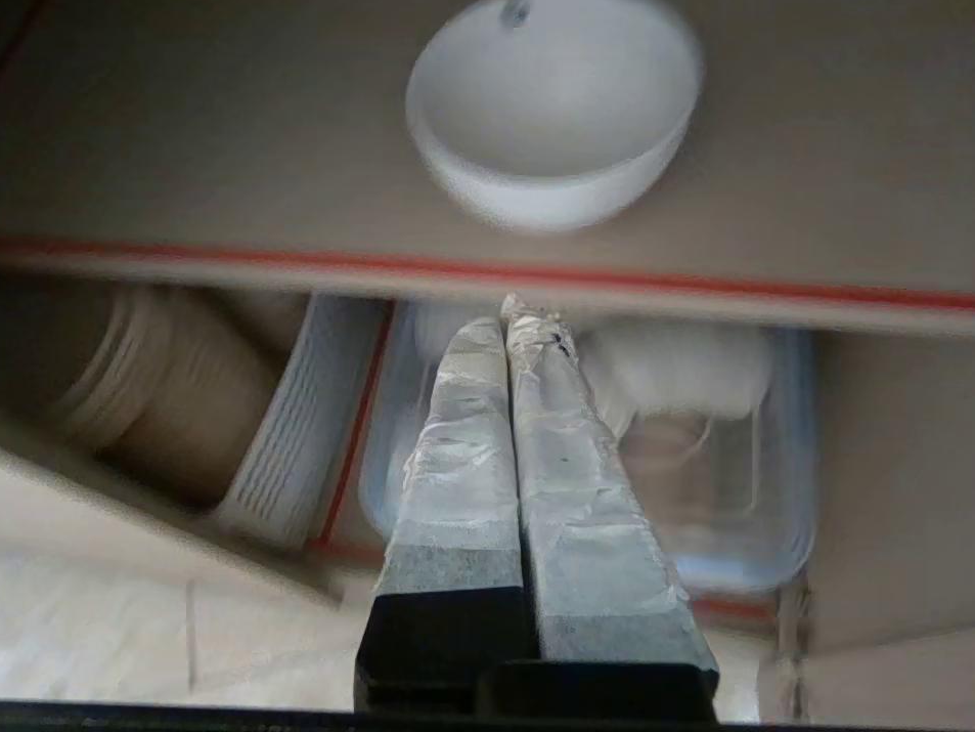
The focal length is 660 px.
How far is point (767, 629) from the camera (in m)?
0.556
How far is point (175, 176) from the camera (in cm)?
36.9
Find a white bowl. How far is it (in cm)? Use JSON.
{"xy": [555, 83], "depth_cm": 32.8}
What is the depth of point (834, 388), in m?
0.454
